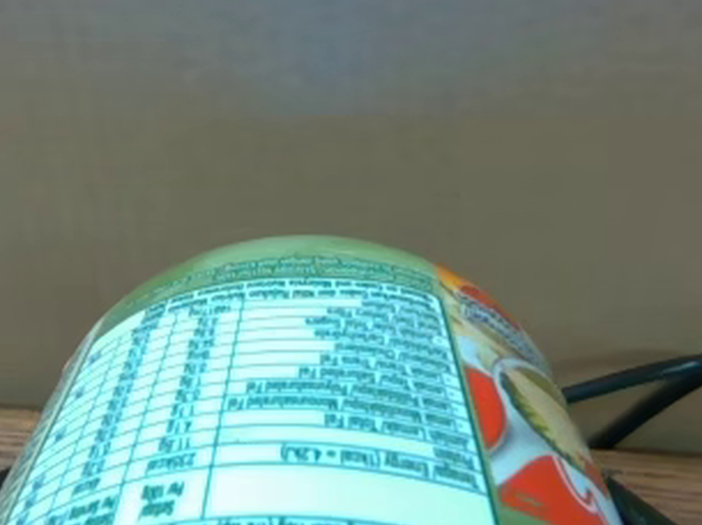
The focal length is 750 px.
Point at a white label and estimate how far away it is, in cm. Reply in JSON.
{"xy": [258, 445], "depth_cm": 6.1}
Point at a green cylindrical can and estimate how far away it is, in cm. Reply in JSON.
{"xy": [304, 477], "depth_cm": 5.8}
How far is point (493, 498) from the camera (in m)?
0.06
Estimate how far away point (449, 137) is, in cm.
20.3
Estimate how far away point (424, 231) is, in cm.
22.2
